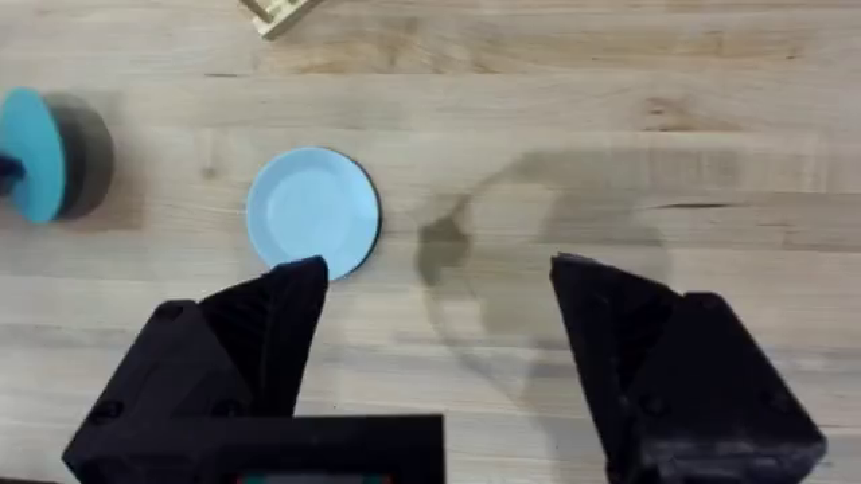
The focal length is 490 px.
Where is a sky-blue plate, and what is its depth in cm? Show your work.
Position in the image: (312, 207)
Edges: (247, 196), (380, 225)
Apparent span = √((380 − 247)² + (225 − 196)²) = 136 px
Actual span ≈ 11.7 cm
Distance = focal length × actual span ÷ apparent span = 490 × 11.7 ÷ 136 = 42.2 cm
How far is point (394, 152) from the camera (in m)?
0.41
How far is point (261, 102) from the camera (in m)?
0.42
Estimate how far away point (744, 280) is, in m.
0.39
